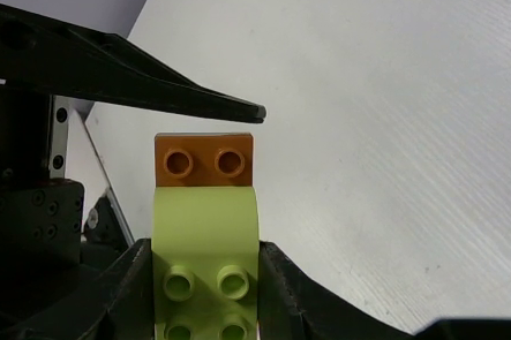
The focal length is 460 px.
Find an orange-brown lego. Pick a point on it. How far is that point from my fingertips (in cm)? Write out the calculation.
Where the fingertips would meet: at (206, 249), depth ≈ 14.9 cm
Orange-brown lego: at (190, 159), depth ≈ 14.1 cm
Forward = object depth - fingertip depth = 14.1 - 14.9 = -0.8 cm
Right of the fingertips ≈ -0.5 cm
Down from the fingertips ≈ -2.9 cm
Total distance = sqrt(forward^2 + right^2 + down^2) = sqrt((-0.8)^2 + (-0.5)^2 + (-2.9)^2) = 3.0 cm
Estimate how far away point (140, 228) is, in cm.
57.3
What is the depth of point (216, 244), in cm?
13.2
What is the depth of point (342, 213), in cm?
36.1
